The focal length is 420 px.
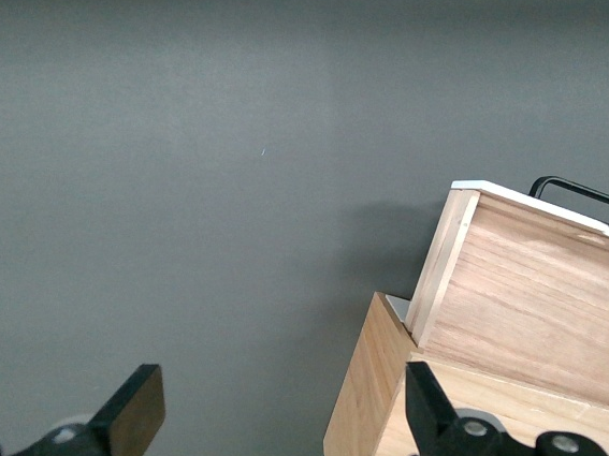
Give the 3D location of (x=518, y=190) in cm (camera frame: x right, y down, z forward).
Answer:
(30.4, -5.3, 58.4)

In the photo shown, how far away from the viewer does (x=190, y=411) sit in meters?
0.64

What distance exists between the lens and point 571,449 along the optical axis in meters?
0.09

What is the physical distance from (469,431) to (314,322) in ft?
1.72

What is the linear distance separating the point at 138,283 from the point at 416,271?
0.41 m

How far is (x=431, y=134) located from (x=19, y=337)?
0.67 metres

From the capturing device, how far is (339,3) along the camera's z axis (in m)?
0.54

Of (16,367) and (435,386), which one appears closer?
(435,386)

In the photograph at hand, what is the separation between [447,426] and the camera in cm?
11.1

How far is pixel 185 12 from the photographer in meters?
0.55

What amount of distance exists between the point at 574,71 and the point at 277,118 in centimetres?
40.8

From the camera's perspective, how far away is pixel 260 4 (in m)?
0.54

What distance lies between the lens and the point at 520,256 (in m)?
0.47

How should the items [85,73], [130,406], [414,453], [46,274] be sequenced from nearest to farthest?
[130,406] → [414,453] → [85,73] → [46,274]

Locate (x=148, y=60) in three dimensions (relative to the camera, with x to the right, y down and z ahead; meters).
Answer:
(-0.206, -0.222, 0.555)

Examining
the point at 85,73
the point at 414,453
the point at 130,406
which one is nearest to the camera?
the point at 130,406

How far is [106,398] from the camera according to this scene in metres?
0.64

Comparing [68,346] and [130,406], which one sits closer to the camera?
[130,406]

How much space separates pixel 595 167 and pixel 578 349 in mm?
261

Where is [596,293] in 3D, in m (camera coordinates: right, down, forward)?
(0.346, 0.078, 0.481)

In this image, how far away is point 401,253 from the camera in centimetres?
59.9

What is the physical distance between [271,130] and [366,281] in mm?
254

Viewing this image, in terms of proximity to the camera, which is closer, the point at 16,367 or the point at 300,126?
the point at 300,126
